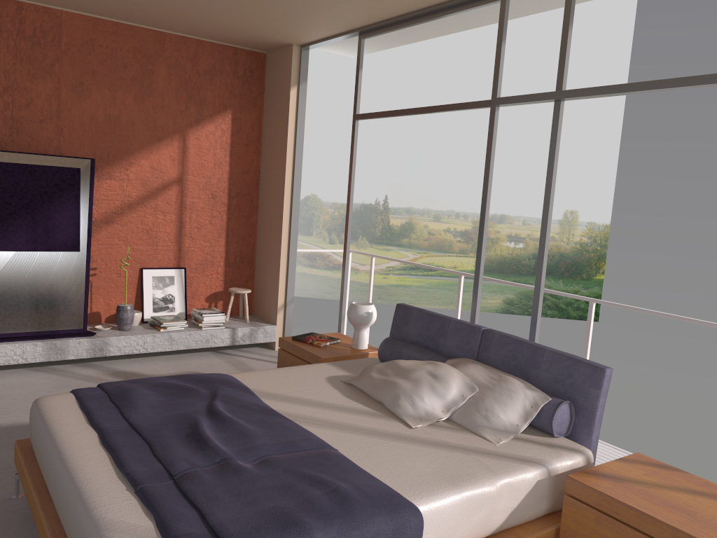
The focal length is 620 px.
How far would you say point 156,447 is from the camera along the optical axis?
2602 mm

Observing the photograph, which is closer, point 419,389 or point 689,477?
point 689,477

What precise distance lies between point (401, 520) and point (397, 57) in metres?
22.1

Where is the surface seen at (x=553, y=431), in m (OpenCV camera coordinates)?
(0.97, 0.81, 3.09)

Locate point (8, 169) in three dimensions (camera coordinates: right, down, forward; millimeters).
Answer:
(-2885, -816, 5112)

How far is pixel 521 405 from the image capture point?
3167 mm

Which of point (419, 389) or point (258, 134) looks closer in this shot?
point (419, 389)

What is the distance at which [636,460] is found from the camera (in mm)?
2915

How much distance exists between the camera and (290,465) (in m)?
2.52

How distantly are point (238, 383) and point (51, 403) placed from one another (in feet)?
3.15

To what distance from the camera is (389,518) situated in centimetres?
223

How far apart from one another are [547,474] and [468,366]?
87 cm

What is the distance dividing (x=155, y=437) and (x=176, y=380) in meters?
0.83

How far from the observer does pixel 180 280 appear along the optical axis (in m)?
6.46

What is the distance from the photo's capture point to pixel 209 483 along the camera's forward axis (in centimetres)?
231

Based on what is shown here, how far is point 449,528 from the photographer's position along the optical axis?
96.1 inches

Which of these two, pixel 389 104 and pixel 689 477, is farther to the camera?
pixel 389 104

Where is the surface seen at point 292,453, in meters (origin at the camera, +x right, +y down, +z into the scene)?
(-0.28, 0.79, 2.65)

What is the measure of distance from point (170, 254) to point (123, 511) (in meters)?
4.52

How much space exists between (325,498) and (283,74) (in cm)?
507

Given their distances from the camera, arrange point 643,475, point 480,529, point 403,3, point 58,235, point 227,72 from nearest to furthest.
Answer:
point 480,529, point 643,475, point 403,3, point 58,235, point 227,72

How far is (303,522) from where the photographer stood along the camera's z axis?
207 centimetres

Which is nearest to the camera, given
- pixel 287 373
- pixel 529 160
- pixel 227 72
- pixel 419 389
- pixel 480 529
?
pixel 480 529
